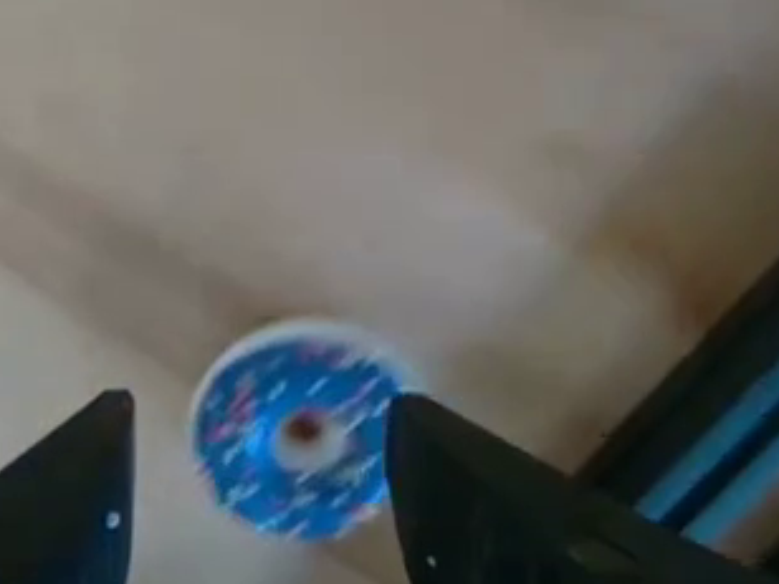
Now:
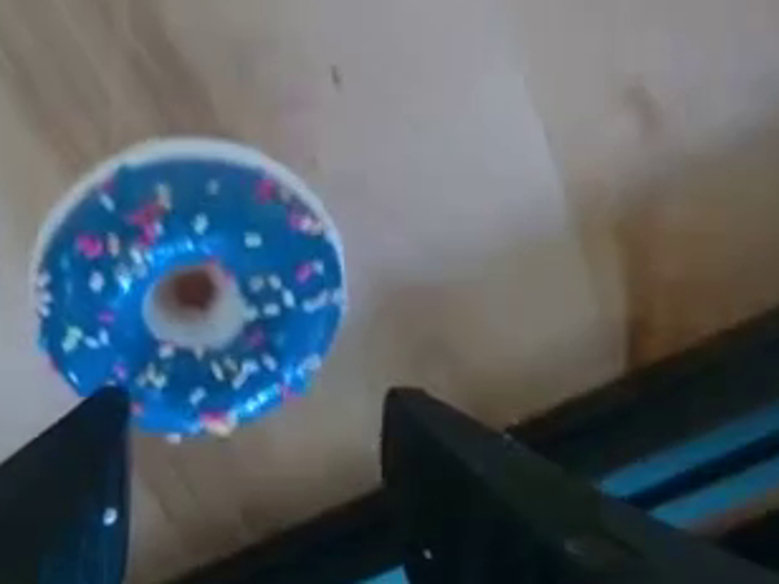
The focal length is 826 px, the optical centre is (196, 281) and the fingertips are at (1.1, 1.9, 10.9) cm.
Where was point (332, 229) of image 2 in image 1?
[375, 348]
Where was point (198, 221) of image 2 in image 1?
[276, 389]
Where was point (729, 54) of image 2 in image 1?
[617, 87]
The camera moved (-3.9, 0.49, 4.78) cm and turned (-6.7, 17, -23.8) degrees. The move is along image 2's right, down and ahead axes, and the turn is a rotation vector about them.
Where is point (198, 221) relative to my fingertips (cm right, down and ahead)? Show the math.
In image 1: (276, 389)
Lens distortion: small
With the camera's turn undone = (276, 389) rotated by (6.7, -17, 23.8) degrees = (4, 267)
Parallax in x = 4 − 198 = -194 px
Pixels from centre = 4 − 196 = -192 px
Depth = (focal length × move right − pixels from centre × move ahead) ÷ parallax = (826 × (-3.9) − (-192) × 4.78) ÷ (-194) = (-3221.4 − (-917.76)) ÷ (-194) = -2303.64 ÷ (-194) = 11.9 cm
Right of the camera = (x − centre x) × depth ÷ focal length = (198 − 196) × 11.9 ÷ 826 = 0.0 cm
Down from the camera = (y − centre y) × depth ÷ focal length = (221 − 281) × 11.9 ÷ 826 = -0.9 cm
Offset = (right, down, depth) − fingertips = (0.0, -0.9, 11.9) − (1.1, 1.9, 10.9) = (-1.1, -2.8, 1.0) cm
Would the fingertips close on that exact spot? no
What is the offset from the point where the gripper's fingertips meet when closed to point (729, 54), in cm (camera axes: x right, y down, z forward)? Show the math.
In image 1: (617, 87)
Lens distortion: small
With the camera's turn undone = (617, 87) rotated by (6.7, -17, 23.8) degrees = (409, 136)
Parallax in x = 409 − 729 = -320 px
Pixels from centre = 409 − 196 = 213 px
Depth = (focal length × move right − pixels from centre × move ahead) ÷ parallax = (826 × (-3.9) − 213 × 4.78) ÷ (-320) = (-3221.4 − 1018.14) ÷ (-320) = -4239.54 ÷ (-320) = 13.2 cm
Right of the camera = (x − centre x) × depth ÷ focal length = (729 − 196) × 13.2 ÷ 826 = 8.5 cm
Down from the camera = (y − centre y) × depth ÷ focal length = (54 − 281) × 13.2 ÷ 826 = -3.6 cm
Offset = (right, down, depth) − fingertips = (8.5, -3.6, 13.2) − (1.1, 1.9, 10.9) = (7.4, -5.5, 2.3) cm
Would the fingertips close on that exact spot? no
